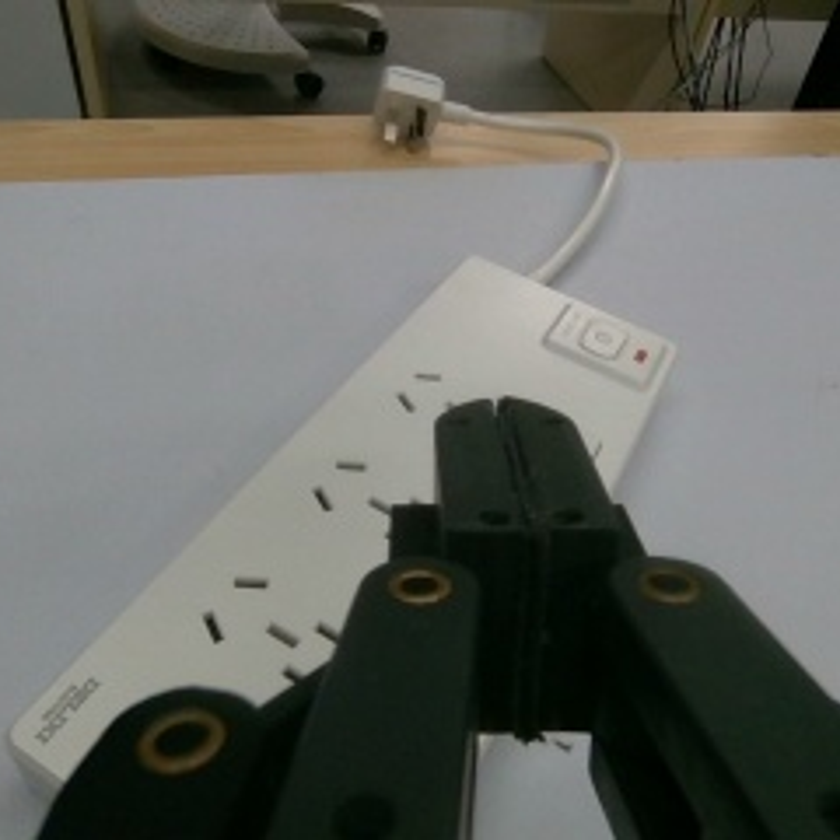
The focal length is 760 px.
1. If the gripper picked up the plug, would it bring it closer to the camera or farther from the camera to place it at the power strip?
Closer
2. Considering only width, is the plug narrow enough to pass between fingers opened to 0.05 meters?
Yes
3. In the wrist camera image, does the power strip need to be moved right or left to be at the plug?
Right
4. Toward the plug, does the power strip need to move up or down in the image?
Up
